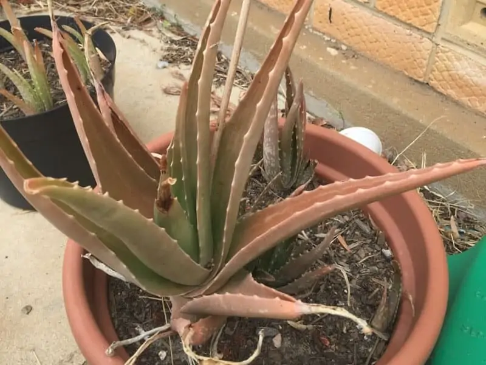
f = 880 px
### Depth of the green aloe leaf at column 102, row 140 from the viewer? Tell me briefly.
Estimated at 855 mm.

### I need to know which of the white oval object at column 364, row 137 and the aloe plant at column 286, row 141 is farther from the camera. Answer in a sentence.
The white oval object lies farther out.

### Say whether the surface at column 381, row 233 is located less than 440 mm from the camera that shot this.
No

### The surface at column 180, row 137 nearer to the lens than the surface at column 327, row 21?
Yes

